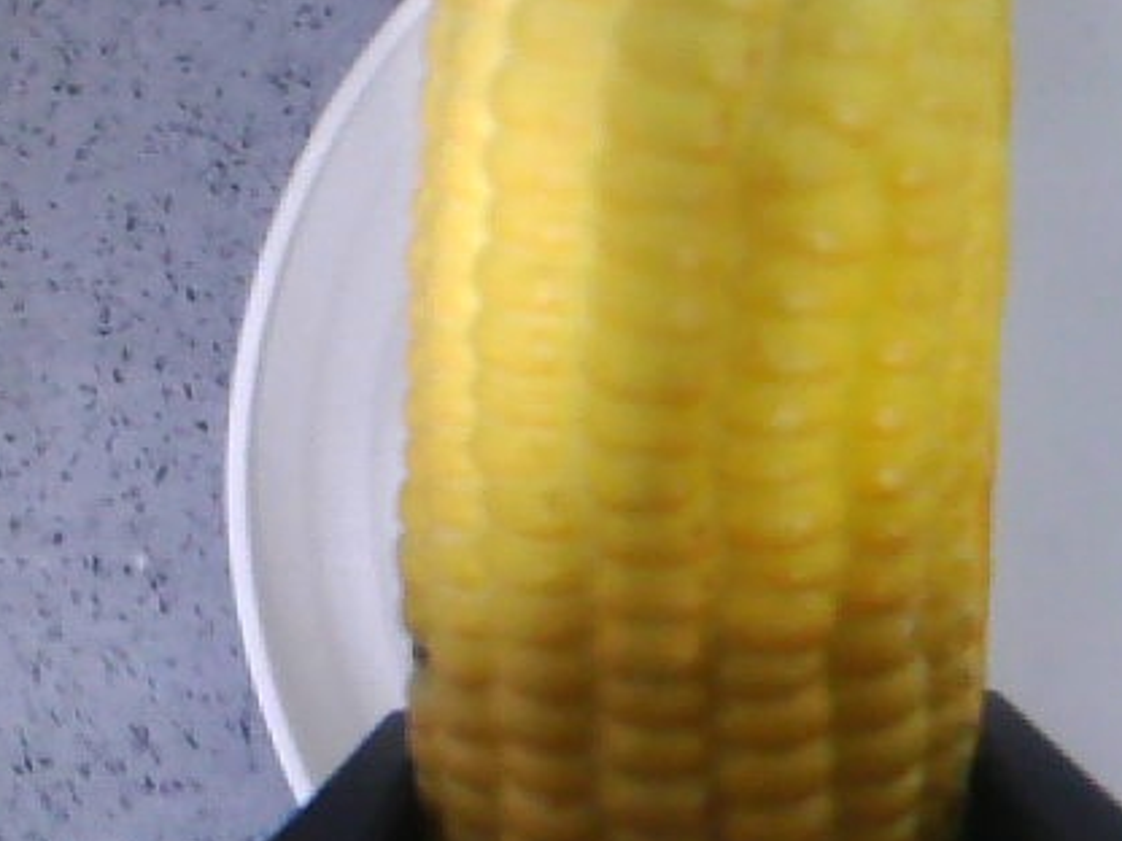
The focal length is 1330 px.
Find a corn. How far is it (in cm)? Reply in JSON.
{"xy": [710, 249], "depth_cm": 8.5}
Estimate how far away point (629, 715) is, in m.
0.090
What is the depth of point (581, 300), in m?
0.086
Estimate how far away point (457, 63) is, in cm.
8.7
